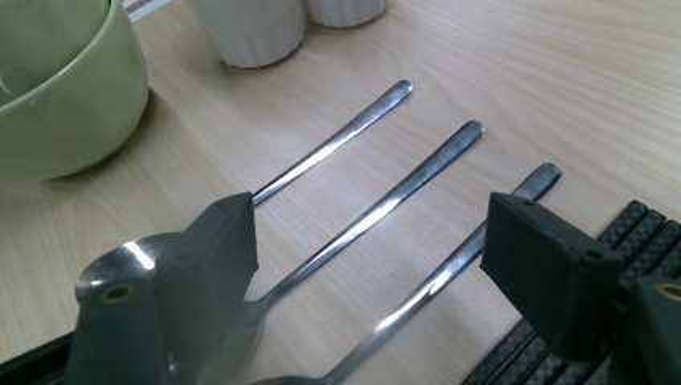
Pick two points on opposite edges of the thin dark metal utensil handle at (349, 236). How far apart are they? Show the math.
True span ~ 13.2 cm
Endpoints: (266, 307), (480, 125)
Span in pixels = sqrt((480 - 266)**2 + (307 - 125)**2) = 281 px
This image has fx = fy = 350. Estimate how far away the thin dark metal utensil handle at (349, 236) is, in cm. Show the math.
Depth = focal length * true span / span in pixels = 350 * 13.2 / 281 = 16.4 cm
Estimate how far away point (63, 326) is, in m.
0.15
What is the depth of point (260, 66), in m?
0.22
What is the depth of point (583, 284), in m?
0.07
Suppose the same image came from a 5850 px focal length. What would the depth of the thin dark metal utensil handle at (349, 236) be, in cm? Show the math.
Depth = focal length * true span / span in pixels = 5850 * 13.2 / 281 = 274.8 cm
